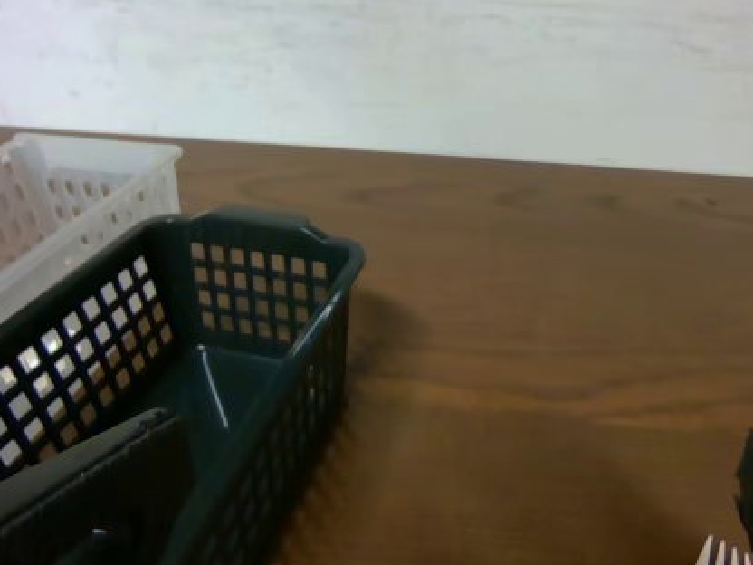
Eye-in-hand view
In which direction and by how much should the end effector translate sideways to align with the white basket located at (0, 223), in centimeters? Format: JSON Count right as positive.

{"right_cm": -30.6}

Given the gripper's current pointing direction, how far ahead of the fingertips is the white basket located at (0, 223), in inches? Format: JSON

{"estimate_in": 11.2}

